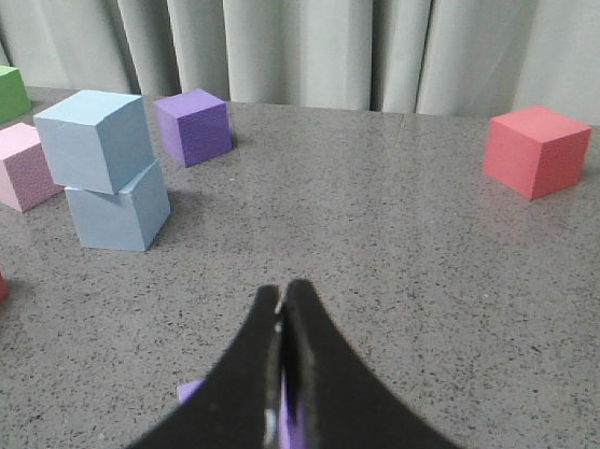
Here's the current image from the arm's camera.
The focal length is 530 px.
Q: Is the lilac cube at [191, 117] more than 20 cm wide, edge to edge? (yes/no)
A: no
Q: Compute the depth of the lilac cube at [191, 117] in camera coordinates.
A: It's about 56.0 cm away.
